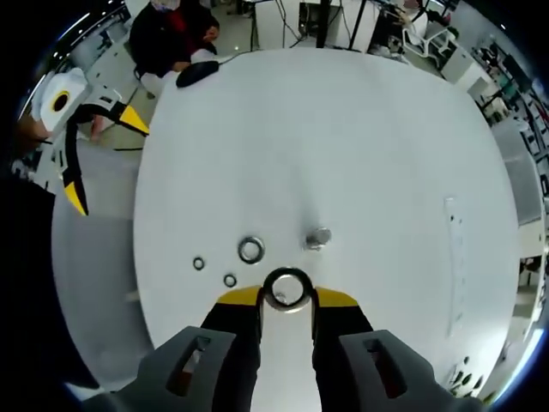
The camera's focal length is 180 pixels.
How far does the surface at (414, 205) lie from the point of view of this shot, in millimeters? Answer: 238
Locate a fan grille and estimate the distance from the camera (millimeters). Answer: Can't see any fan grille.
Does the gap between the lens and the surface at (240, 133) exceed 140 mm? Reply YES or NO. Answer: YES.
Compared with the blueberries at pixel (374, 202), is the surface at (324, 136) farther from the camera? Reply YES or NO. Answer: Not in the image.
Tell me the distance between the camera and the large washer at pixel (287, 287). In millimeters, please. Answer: 220
